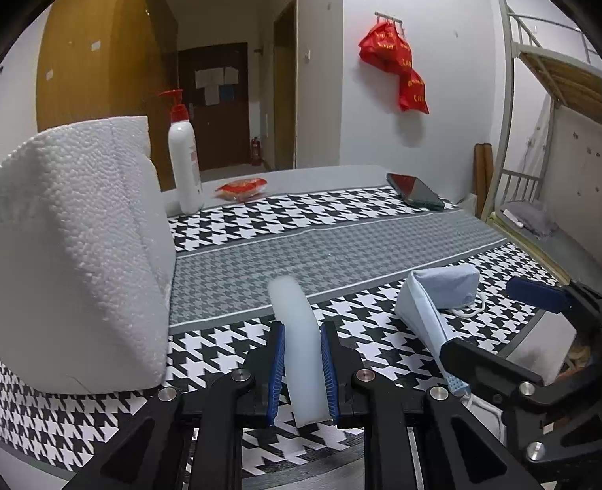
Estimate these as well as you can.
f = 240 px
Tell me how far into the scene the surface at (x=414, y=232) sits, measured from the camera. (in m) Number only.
0.308

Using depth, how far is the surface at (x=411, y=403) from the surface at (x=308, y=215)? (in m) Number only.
0.295

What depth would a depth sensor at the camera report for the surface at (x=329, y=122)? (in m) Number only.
1.382

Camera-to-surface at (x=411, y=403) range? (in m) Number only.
0.064

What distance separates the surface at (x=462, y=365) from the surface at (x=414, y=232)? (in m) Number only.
0.252

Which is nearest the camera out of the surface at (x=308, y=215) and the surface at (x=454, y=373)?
surface at (x=454, y=373)

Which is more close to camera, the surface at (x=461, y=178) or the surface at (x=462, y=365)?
surface at (x=462, y=365)

